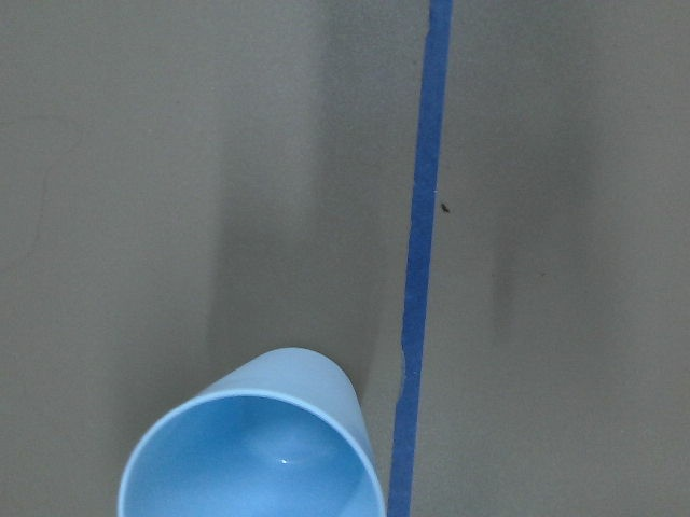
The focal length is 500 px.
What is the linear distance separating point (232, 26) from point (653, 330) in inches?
8.87

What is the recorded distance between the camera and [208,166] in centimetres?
21.9

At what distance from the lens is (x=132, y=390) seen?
0.754 ft

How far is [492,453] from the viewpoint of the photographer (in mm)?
225

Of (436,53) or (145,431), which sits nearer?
(436,53)

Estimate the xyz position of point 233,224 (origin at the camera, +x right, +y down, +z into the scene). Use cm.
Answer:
(-5.0, -1.4, 22.0)

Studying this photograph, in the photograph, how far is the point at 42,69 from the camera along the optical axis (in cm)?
21.8

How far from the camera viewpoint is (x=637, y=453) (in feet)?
0.728

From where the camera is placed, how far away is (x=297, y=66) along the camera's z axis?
213 millimetres

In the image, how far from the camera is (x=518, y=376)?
221 mm

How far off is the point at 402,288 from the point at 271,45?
11.9 centimetres

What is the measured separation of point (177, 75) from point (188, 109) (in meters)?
0.015

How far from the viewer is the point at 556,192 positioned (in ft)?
0.700

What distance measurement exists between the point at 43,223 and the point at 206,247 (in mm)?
75

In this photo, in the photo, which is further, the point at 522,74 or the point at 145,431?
the point at 145,431

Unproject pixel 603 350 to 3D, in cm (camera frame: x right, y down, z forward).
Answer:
(11.4, 4.1, 21.9)

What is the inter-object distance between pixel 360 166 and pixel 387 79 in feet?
0.126

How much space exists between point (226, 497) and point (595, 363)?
0.164 m

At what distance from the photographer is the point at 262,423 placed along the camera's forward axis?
22.5 centimetres

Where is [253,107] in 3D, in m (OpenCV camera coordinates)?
(-0.040, -0.065, 0.216)
